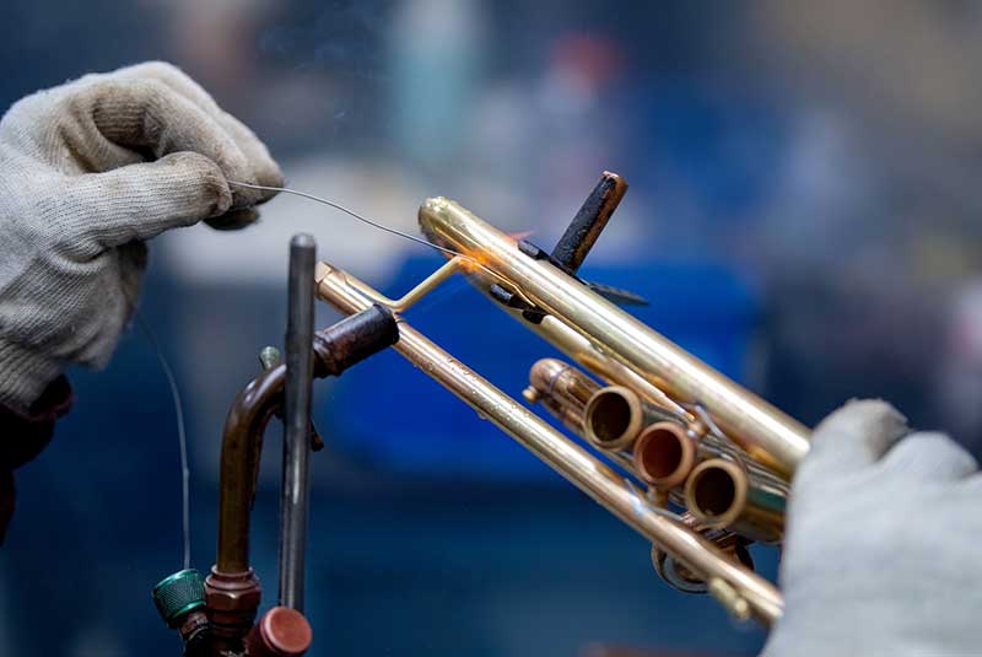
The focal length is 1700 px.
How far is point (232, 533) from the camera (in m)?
0.616
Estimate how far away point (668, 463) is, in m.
0.598
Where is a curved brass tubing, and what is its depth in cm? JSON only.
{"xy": [244, 463], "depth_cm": 61.7}
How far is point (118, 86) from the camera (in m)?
0.744
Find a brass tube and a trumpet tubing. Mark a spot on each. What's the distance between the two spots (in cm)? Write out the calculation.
Brass tube: pixel (564, 454), depth ≈ 63.7 cm
Trumpet tubing: pixel (618, 405), depth ≈ 61.2 cm
Gap in the image plane ≈ 2.7 cm
Depth gap = 63.7 − 61.2 = 2.5 cm
Straight-line distance = √(gap in the image plane² + depth gap²) = √(2.7² + 2.5²) = 3.7 cm
